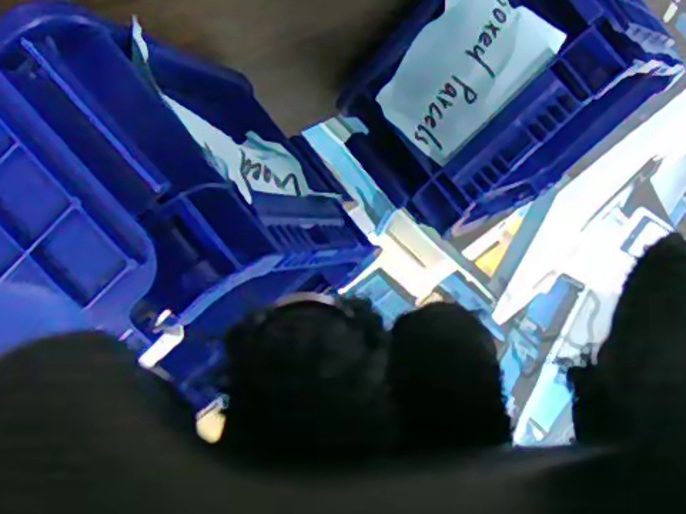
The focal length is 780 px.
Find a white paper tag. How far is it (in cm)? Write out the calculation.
Pixel: (488, 43)
Edge pixels: (394, 123), (508, 1)
Apparent span = sqrt((508 - 394)^2 + (123 - 1)^2) = 167 px
Actual span ≈ 12.1 cm
Depth = focal length * actual span / apparent span = 780 * 12.1 / 167 = 56.5 cm
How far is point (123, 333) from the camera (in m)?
0.29
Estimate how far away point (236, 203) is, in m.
0.31
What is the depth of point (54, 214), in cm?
27.6
